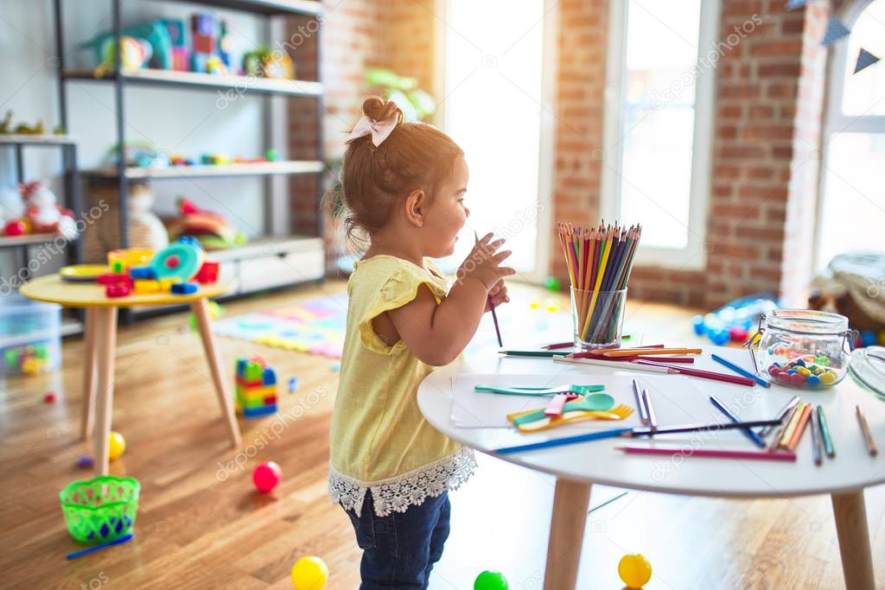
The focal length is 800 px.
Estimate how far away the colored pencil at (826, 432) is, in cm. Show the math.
Edge pixels: (817, 406), (832, 458)
Actual size across the view ≈ 5.6 cm
Apparent size = √((832 − 817)² + (458 − 406)²) = 54 px
Distance = focal length × actual size / apparent size = 800 × 5.6 / 54 = 83.0 cm
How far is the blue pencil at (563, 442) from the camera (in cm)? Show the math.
Edge pixels: (494, 452), (631, 430)
Actual size across the view ≈ 14.0 cm
Apparent size = √((631 − 494)² + (452 − 430)²) = 139 px
Distance = focal length × actual size / apparent size = 800 × 14.0 / 139 = 80.6 cm
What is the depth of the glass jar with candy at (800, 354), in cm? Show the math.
Edge pixels: (749, 349), (850, 349)
Actual size across the view ≈ 12.9 cm
Apparent size = 850 − 749 = 101 px
Distance = focal length × actual size / apparent size = 800 × 12.9 / 101 = 102.2 cm
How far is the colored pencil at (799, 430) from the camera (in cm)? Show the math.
Edge pixels: (809, 404), (790, 450)
Actual size across the view ≈ 5.3 cm
Apparent size = √((809 − 790)² + (450 − 404)²) = 50 px
Distance = focal length × actual size / apparent size = 800 × 5.3 / 50 = 84.8 cm
